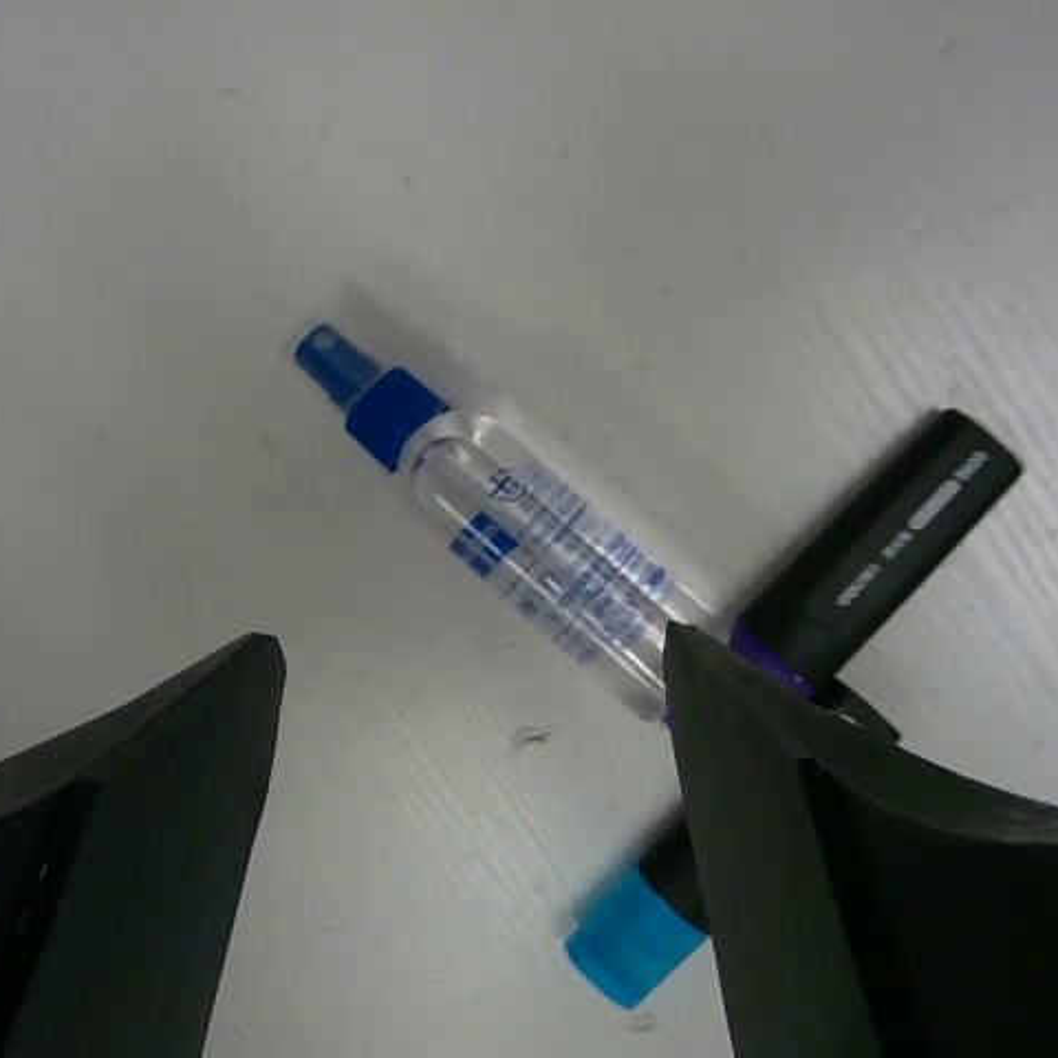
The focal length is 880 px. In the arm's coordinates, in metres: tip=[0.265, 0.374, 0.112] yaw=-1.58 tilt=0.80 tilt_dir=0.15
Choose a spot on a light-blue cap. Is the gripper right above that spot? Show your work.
Light-blue cap: pixel (642, 937)
Where the gripper would land: (530, 583)
Gap right in the image ~ 0.029 m
Gap up in the image ~ -0.093 m
Image right, in the arm's axes = (cos(yaw), sin(yaw)) = (cos(-1.58), sin(-1.58)) = (-0.009, -1.000)
Image up, in the arm's axes = (-sin(yaw), cos(yaw)) = (1.000, -0.009)
Move = gap right * image right + gap up * image up = 0.029 * (-0.009, -1.000) + (-0.093) * (1.000, -0.009) = (-0.093, -0.028) m
Goal = tip + move = (0.265, 0.374) + (-0.093, -0.028) = (0.172, 0.346) m
Length of the move = sqrt((-0.093)**2 + (-0.028)**2) = 0.097 m
Lined up (within 0.02 m)? 0.097 >= 0.02, so no
